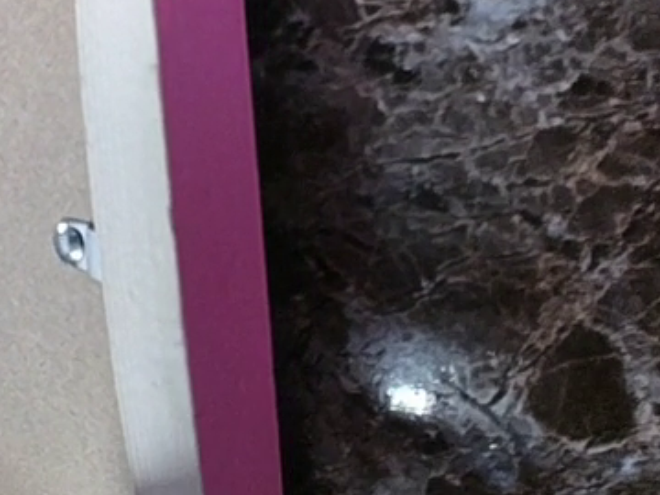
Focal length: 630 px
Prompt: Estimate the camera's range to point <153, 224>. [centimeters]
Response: ~7.7 centimeters

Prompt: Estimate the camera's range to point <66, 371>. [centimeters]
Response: ~11.4 centimeters

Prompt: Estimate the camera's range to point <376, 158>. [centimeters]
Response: ~9.0 centimeters

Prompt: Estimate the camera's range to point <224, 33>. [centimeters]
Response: ~7.9 centimeters

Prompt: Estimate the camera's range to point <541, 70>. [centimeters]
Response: ~7.6 centimeters

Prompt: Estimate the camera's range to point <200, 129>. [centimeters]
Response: ~7.7 centimeters

